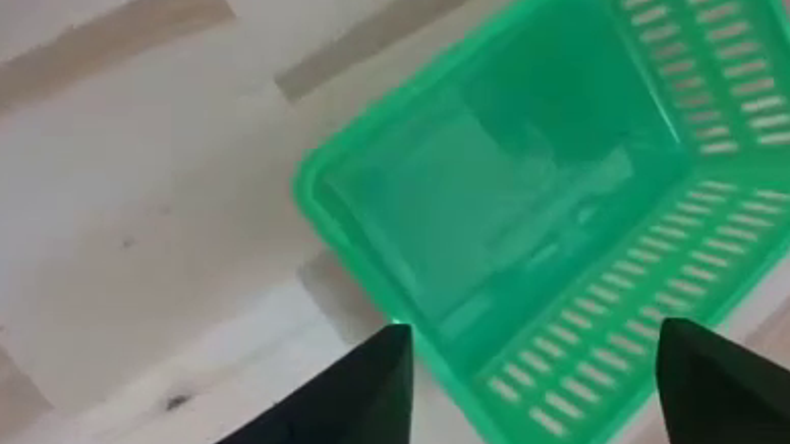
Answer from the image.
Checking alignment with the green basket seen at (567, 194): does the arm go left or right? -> right
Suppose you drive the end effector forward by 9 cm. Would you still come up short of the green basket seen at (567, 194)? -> yes
